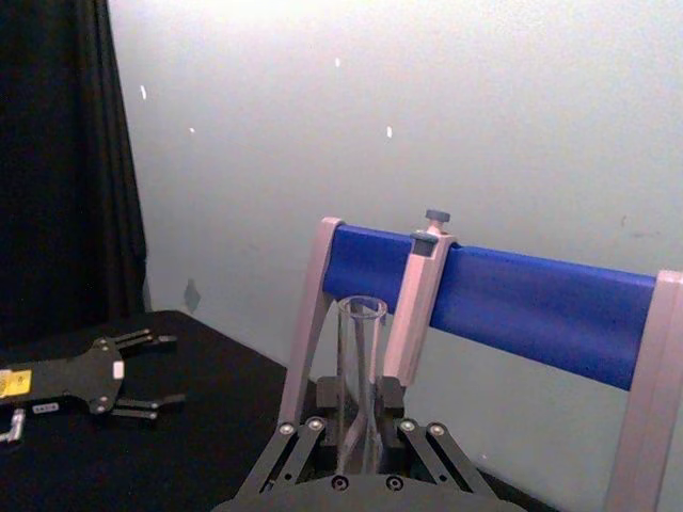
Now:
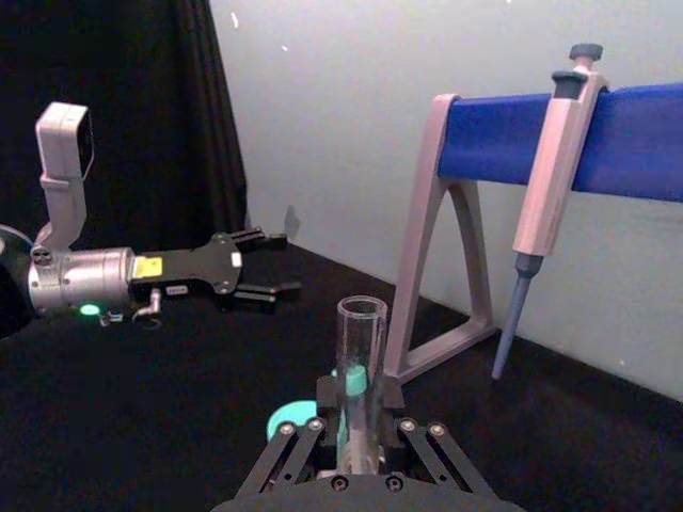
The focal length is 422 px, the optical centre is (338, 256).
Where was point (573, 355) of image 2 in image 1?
hidden
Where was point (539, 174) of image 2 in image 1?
[402, 312]
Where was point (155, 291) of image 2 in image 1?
[18, 412]
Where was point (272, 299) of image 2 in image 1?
[153, 415]
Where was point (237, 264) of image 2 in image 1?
[118, 375]
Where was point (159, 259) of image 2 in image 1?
[28, 373]
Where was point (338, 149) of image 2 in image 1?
[240, 233]
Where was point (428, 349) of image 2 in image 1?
hidden
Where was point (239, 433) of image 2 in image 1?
out of view
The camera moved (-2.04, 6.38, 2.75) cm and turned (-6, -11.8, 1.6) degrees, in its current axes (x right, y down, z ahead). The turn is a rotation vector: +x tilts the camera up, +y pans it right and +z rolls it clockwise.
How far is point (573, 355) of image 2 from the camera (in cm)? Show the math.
Match in image 1: hidden, so can't triangulate
Depth by eye ≈ 45.6 cm
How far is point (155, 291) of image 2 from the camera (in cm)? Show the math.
Match in image 1: (18, 412)
Lens distortion: small
With the camera's turn undone = (18, 412) rotated by (6, 11.8, -1.6) degrees = (148, 355)
Shift in y = 355 − 291 = 64 px
Pixels from centre = 355 − 256 = 99 px
Depth = (focal length × move down − pixels from centre × move ahead) / shift = (422 × 6.38 − 99 × 2.75) / 64 = (2692.36 − 272.25) / 64 = 2420.11 / 64 = 37.8 cm
